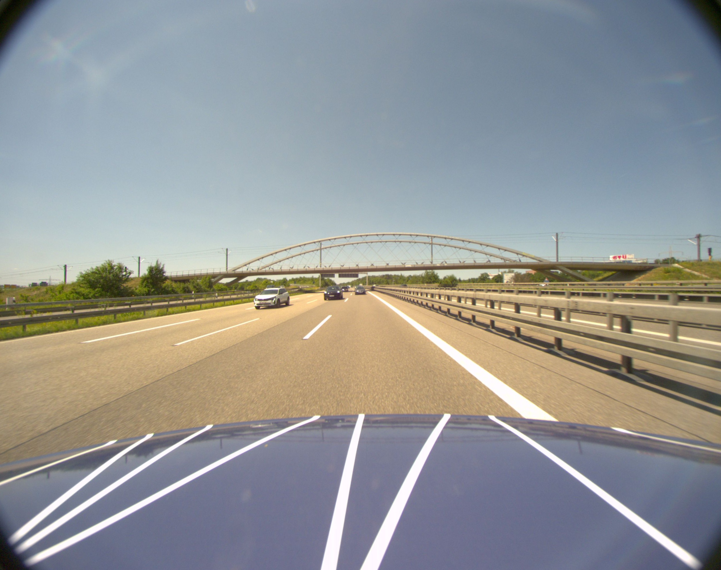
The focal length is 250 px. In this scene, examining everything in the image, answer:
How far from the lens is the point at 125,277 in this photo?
35.7 meters

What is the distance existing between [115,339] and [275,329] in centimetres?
590

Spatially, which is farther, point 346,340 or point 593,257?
point 593,257

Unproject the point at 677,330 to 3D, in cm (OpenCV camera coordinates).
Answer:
(375, 50, 301)

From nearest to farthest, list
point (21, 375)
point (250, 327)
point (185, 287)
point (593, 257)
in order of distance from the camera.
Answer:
point (21, 375)
point (250, 327)
point (185, 287)
point (593, 257)

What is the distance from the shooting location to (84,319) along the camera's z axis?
12885 millimetres

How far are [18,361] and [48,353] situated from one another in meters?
0.87

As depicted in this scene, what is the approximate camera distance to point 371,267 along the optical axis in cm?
6221

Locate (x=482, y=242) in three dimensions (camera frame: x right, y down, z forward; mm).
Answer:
(27790, -10487, 58459)

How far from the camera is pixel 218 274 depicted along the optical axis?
72867mm

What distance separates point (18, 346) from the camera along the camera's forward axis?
8.98m

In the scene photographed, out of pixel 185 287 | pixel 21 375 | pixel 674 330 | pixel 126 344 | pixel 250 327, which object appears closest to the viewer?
pixel 674 330

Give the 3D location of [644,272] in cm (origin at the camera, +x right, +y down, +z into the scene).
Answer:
(6277, -333, 5627)

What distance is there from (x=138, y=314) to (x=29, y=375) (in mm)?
14774

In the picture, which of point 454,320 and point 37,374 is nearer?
point 37,374

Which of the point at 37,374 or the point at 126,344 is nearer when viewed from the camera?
the point at 37,374

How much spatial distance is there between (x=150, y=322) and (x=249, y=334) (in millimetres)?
9931

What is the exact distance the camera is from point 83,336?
10.5m

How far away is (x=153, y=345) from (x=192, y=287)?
52080 mm

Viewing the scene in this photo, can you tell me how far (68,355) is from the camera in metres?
7.36

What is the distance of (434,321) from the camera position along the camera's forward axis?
10.7 m

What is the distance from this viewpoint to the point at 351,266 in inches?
2481

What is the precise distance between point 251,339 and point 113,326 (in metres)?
11.1
